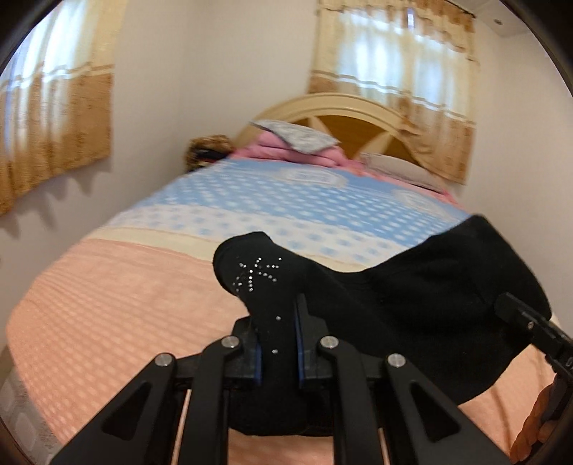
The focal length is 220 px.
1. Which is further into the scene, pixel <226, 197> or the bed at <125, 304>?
Pixel <226, 197> sits farther back.
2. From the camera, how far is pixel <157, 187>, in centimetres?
Somewhere near 145.0 centimetres.
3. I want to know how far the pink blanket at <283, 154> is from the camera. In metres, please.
The depth is 1.147 metres.
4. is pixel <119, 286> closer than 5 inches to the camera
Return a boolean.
false
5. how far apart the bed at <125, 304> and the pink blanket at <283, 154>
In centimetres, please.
Looks like 109.5 centimetres.
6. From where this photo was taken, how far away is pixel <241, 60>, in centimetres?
Roughly 126.9 centimetres from the viewpoint.
